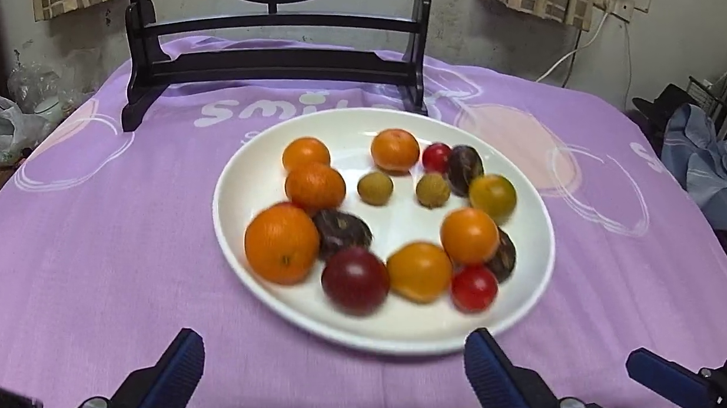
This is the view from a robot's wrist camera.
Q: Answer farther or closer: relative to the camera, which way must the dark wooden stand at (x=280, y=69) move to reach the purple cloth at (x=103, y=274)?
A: closer
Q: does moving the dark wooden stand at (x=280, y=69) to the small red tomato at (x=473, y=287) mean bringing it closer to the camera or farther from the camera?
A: closer
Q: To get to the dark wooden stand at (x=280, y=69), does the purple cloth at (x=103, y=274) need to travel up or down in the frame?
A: up
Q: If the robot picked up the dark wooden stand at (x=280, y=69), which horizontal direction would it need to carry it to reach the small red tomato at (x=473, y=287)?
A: right
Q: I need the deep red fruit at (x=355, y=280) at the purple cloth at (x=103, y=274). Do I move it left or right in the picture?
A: left
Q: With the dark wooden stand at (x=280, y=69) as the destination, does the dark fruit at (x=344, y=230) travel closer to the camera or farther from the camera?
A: farther
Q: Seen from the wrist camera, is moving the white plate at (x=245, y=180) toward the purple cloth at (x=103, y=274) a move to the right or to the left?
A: left
